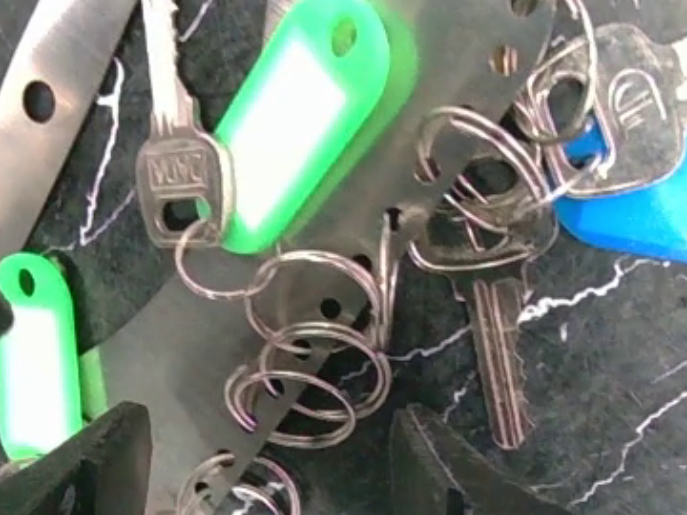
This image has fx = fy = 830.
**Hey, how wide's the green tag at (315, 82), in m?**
0.020 m

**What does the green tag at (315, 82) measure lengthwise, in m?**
0.041 m

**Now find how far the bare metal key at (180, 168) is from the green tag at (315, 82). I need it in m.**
0.031 m

